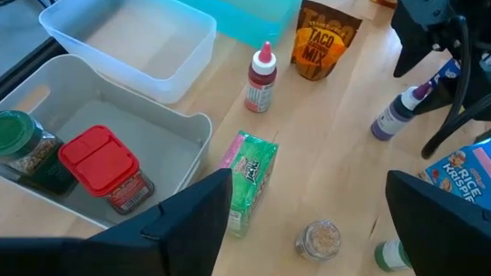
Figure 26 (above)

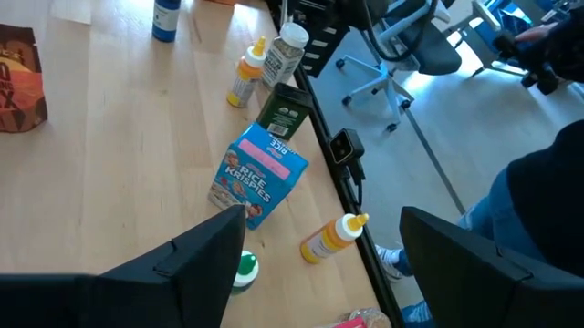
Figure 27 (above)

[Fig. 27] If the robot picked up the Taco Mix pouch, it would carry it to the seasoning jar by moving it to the right in the frame.
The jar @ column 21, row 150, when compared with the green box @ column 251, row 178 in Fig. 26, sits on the left.
